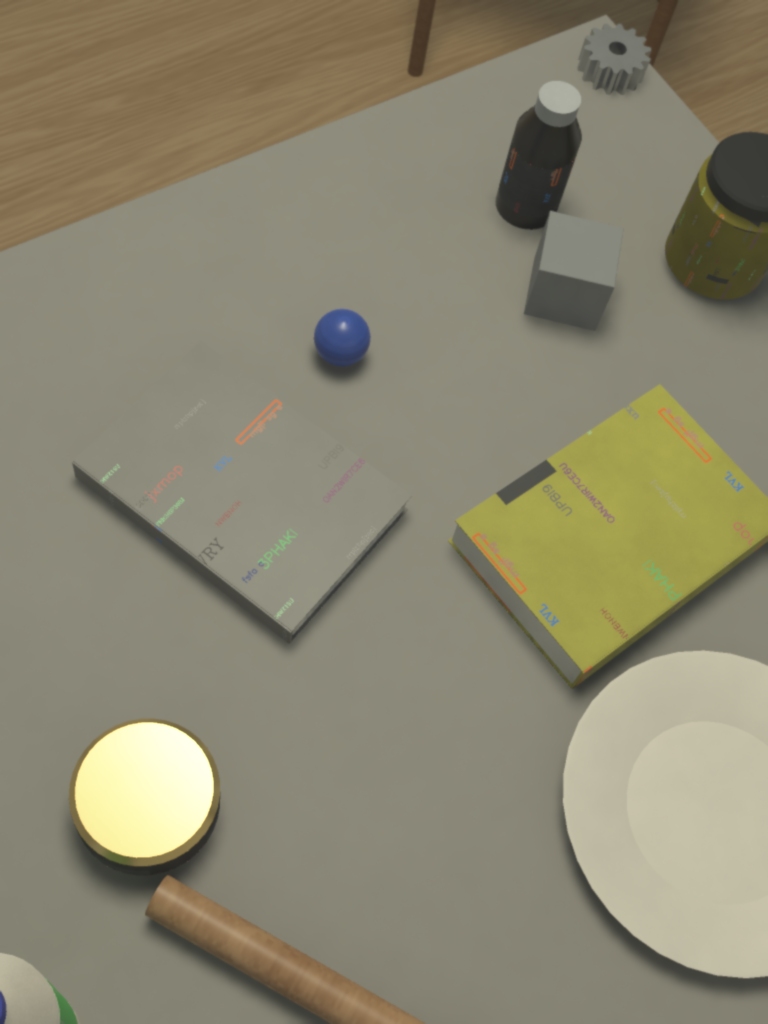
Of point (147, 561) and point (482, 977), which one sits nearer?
point (482, 977)

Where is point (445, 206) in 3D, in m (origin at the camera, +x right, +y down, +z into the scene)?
(0.047, -0.234, 0.994)

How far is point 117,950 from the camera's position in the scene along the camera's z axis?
72.9 cm

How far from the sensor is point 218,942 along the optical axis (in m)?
0.71

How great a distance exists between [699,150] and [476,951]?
65.4 centimetres

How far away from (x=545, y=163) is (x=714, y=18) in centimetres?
177.5

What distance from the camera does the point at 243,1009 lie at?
0.72 metres

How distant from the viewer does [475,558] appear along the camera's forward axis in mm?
849

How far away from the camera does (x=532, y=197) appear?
960 mm

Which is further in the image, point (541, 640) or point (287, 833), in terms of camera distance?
point (541, 640)

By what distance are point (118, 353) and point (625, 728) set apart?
42.6 centimetres

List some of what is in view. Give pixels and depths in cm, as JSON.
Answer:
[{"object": "block", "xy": [574, 271], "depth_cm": 91.0}, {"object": "ball", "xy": [342, 337], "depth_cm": 88.6}]

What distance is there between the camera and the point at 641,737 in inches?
31.98

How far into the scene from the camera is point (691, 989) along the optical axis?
0.75 meters

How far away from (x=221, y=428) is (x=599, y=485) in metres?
0.25

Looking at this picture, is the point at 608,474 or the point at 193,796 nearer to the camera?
the point at 193,796

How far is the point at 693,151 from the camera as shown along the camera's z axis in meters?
1.05

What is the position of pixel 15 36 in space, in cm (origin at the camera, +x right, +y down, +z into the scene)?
(-64.3, -83.0, 226.5)
